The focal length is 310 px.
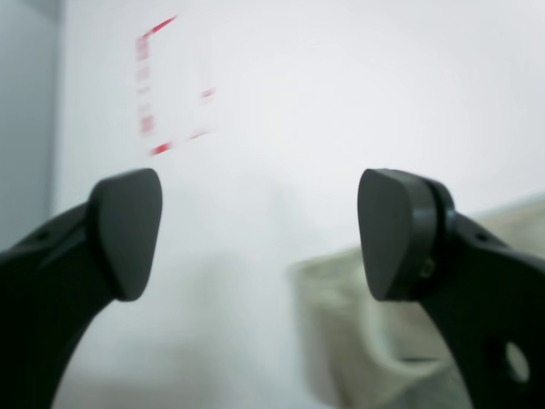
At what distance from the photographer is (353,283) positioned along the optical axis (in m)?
0.19

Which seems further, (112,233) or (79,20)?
(79,20)

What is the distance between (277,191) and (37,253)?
180 mm

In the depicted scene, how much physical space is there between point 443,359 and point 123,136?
0.34 meters

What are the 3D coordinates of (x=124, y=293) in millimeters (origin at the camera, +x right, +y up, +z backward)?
(-41, -24, -84)

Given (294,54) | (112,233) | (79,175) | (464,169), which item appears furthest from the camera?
(79,175)

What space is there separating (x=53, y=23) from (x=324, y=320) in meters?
0.81

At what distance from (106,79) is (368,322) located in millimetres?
387

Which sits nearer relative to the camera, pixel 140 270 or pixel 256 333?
pixel 140 270

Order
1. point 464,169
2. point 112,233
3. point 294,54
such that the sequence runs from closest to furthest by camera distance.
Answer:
point 112,233 < point 464,169 < point 294,54

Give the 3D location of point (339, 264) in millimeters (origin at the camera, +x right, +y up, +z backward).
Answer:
(43, -38, -197)

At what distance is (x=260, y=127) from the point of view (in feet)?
0.83

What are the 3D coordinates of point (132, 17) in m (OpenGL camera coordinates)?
(-0.170, 0.226, -0.371)

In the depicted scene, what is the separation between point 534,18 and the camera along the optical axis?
18.1 centimetres

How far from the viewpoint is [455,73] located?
195 millimetres

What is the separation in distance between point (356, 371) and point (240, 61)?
0.26 m

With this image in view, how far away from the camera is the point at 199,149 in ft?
0.91

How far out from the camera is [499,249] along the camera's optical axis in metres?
0.06

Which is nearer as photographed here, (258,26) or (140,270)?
(140,270)

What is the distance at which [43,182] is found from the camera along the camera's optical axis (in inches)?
22.06

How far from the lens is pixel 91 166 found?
34.6 cm

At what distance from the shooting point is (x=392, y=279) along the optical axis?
0.08 m

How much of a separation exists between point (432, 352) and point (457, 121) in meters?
0.13
